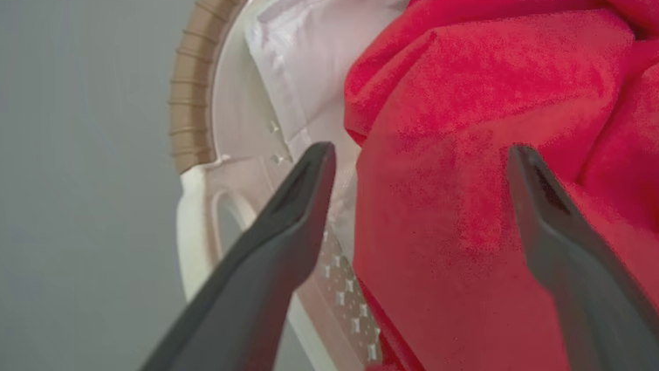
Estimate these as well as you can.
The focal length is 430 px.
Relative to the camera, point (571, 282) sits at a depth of 68 mm.
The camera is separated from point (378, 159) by 146 mm.
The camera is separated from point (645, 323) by 56 mm.
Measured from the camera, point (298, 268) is 86 mm away.
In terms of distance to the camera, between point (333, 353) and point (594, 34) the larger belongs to point (333, 353).
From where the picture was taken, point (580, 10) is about 141 mm away.
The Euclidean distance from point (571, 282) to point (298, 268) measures 50 mm.
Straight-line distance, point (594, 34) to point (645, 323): 119 mm.
